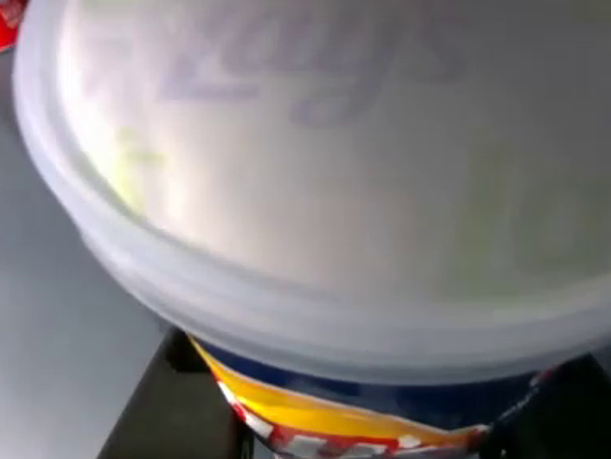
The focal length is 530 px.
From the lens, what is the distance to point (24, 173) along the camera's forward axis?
0.321 meters

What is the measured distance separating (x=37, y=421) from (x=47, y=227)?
10.8cm

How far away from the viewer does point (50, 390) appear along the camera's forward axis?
0.808ft

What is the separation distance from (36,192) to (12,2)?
14.2 cm

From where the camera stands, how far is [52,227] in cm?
29.8

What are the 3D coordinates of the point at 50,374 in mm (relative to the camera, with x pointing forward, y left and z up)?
(250, 121, -69)

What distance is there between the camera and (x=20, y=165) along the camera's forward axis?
32.5 cm

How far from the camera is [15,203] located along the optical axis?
0.308 metres

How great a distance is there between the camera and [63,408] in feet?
0.792

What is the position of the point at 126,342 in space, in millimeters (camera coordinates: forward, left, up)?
(258, 87, -55)

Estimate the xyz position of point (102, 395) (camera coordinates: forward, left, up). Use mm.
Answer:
(244, 94, -77)

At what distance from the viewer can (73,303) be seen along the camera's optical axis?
27.1cm

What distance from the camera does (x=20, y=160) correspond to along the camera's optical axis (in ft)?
1.072

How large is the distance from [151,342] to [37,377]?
55 mm

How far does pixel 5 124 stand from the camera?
13.50 inches
